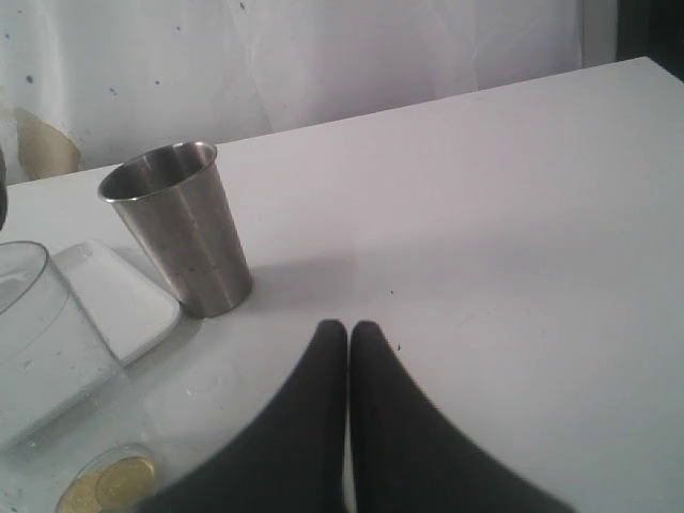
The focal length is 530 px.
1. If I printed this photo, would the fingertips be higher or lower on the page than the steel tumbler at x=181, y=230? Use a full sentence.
In the photo, the fingertips appear lower than the steel tumbler at x=181, y=230.
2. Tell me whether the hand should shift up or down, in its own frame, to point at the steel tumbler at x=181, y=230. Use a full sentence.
In the gripper's frame, the vertical direction toward the steel tumbler at x=181, y=230 is down.
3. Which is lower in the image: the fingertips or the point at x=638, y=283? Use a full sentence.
In the image, the fingertips appear lower than the point at x=638, y=283.
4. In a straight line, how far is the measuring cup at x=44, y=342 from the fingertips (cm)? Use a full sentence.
The measuring cup at x=44, y=342 is located 17.8 cm from the end effector's fingertips.
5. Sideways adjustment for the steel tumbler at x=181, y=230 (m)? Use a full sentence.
The off-center distance of the steel tumbler at x=181, y=230 from the gripper centerline is 0.120 m to the left.
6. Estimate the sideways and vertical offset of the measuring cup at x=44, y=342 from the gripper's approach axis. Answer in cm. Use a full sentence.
Aligning the claw with the measuring cup at x=44, y=342 in the gripper frame takes 13.2 cm to the left and 5.5 cm down.
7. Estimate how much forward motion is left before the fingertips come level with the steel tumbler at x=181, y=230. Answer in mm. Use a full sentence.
Projected onto the approach axis, the distance from the fingertips to the steel tumbler at x=181, y=230 comes to 279 mm.
